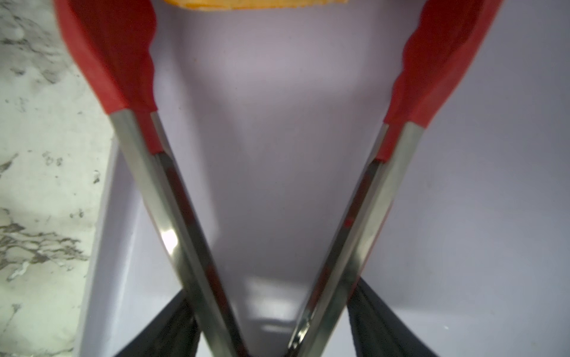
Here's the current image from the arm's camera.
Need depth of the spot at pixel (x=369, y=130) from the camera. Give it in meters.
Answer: about 0.08 m
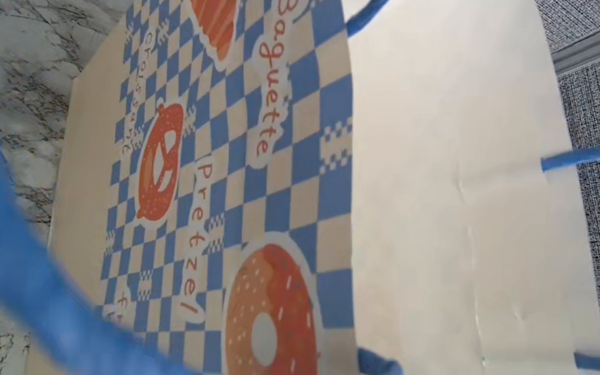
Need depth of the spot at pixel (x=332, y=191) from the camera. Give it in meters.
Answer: about 0.09 m
